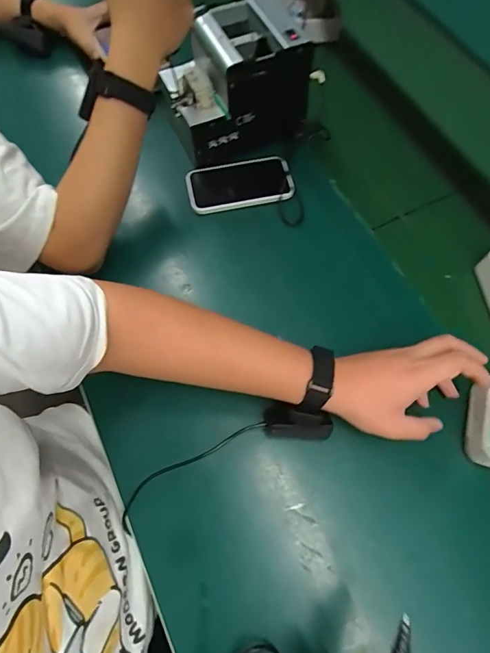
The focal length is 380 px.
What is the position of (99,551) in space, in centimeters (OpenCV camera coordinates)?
(-14.2, 22.0, 37.7)

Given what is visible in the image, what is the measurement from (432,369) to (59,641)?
39.6 centimetres

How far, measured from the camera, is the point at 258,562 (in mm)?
406

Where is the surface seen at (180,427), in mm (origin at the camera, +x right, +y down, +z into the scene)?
(-75, 119, 452)

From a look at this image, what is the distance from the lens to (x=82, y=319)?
337mm

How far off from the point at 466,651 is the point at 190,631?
27.0cm

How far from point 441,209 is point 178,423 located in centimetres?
49.4

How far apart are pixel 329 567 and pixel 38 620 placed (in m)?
0.264

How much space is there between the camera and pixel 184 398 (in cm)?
45.1

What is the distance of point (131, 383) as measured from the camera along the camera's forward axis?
44.4 centimetres

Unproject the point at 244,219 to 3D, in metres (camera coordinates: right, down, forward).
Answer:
(-0.001, -0.157, 0.562)

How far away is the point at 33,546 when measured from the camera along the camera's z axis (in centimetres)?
27.4

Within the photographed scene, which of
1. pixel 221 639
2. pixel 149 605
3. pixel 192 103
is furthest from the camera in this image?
pixel 192 103

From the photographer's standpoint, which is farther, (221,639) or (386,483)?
(386,483)

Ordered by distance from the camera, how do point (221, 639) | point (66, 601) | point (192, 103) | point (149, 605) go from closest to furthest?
1. point (66, 601)
2. point (221, 639)
3. point (149, 605)
4. point (192, 103)

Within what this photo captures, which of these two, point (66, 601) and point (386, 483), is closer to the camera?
point (66, 601)

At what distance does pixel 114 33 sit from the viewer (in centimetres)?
40.5

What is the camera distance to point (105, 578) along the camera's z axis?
0.370 metres

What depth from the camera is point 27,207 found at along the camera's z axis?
427 millimetres

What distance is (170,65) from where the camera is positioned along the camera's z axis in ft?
1.776

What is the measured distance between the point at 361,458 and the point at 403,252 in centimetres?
29.1

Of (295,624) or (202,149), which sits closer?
(295,624)

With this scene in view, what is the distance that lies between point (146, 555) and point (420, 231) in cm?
55.5
